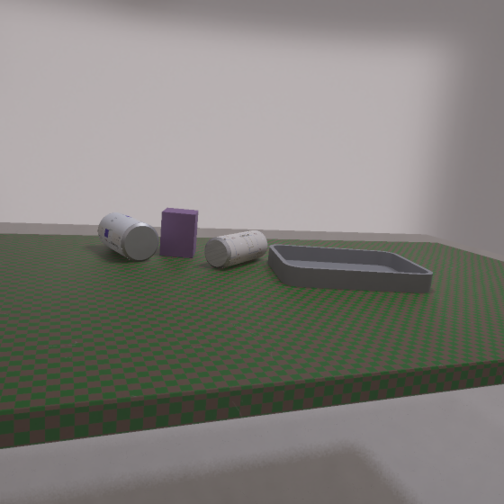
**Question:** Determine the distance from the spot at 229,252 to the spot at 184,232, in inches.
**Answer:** ~4.4 inches

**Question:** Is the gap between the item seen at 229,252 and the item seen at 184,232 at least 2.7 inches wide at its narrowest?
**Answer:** no

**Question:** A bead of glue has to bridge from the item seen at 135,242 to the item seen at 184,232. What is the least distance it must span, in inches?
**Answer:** ~0.8 inches

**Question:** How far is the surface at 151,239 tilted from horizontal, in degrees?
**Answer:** ~90 degrees

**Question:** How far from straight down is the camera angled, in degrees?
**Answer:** ~78 degrees

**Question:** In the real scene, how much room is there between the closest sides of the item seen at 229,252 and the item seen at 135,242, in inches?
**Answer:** ~3.1 inches

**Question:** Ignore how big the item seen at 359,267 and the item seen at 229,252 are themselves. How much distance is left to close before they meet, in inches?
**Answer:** ~0.2 inches

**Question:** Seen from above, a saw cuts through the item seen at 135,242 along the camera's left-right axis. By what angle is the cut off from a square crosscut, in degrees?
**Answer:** ~37 degrees

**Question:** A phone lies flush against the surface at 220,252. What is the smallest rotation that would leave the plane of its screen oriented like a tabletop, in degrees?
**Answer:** ~90 degrees

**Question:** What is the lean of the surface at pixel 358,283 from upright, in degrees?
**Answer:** ~0 degrees

